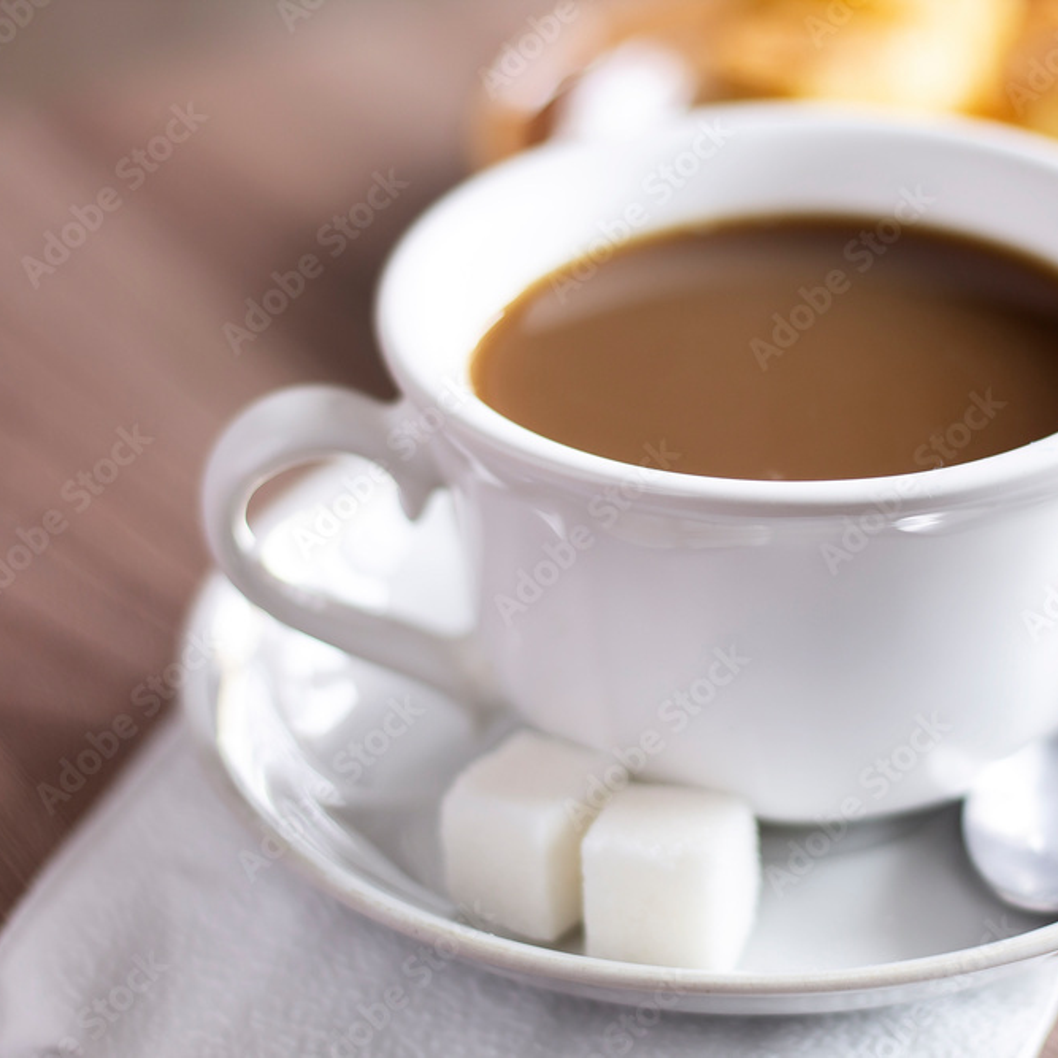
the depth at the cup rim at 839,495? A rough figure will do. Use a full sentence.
The range from the camera to the cup rim at 839,495 is 21 centimeters.

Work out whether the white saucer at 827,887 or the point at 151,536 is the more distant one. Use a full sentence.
In this photo, of the white saucer at 827,887 and the point at 151,536, the more distant one is the point at 151,536.

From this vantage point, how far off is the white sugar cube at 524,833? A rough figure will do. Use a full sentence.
The camera is separated from the white sugar cube at 524,833 by 23 centimeters.

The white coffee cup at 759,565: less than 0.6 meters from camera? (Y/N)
Y

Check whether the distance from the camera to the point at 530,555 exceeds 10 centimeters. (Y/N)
Y

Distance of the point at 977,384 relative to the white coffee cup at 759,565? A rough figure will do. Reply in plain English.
Straight-line distance, the white coffee cup at 759,565 to the point at 977,384: 5 centimeters.

